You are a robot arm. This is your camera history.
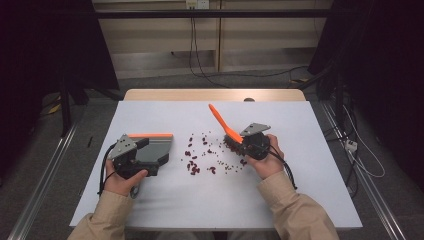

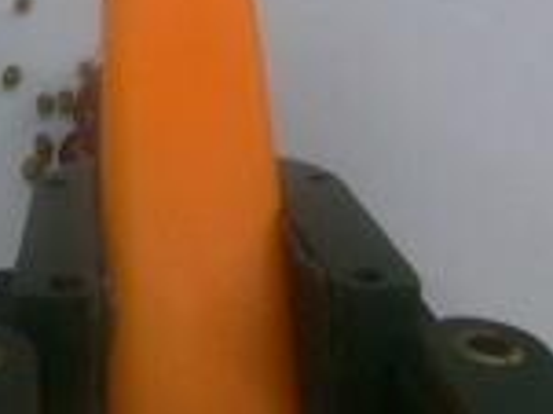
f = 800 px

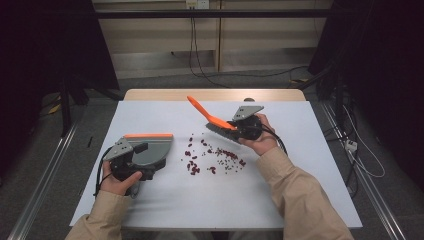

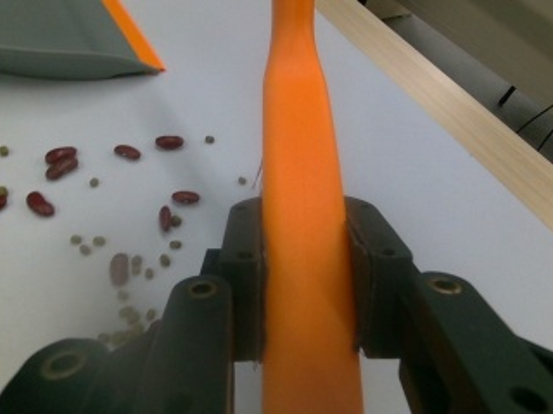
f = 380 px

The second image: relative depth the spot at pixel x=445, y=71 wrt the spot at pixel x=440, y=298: 3.5 cm
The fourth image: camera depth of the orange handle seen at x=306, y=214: 8.7 cm
